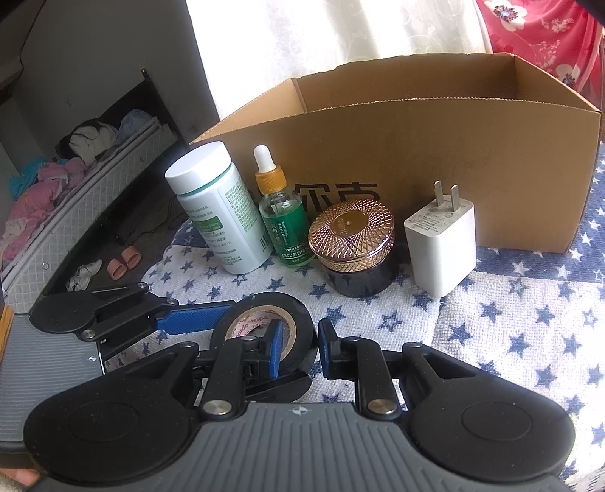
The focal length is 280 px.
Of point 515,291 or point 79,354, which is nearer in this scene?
point 79,354

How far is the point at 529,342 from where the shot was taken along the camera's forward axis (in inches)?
4.53

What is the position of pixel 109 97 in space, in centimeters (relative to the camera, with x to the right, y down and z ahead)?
(-171.5, -143.7, 178.9)

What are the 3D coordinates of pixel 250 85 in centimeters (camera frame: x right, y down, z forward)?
(-10.0, -34.7, 48.8)

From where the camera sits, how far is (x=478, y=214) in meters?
0.157

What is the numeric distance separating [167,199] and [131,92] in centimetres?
109.1

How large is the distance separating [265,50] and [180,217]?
119.9 centimetres

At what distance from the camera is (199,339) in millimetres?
205

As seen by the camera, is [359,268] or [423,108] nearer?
[423,108]

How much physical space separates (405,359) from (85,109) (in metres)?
3.171

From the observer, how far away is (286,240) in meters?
0.209

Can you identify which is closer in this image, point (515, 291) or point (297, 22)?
point (515, 291)

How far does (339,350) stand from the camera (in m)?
0.095

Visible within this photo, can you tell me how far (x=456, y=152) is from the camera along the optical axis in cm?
13.5

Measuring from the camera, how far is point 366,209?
0.176 metres

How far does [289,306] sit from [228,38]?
0.531 metres

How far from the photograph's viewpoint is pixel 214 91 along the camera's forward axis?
0.395 m
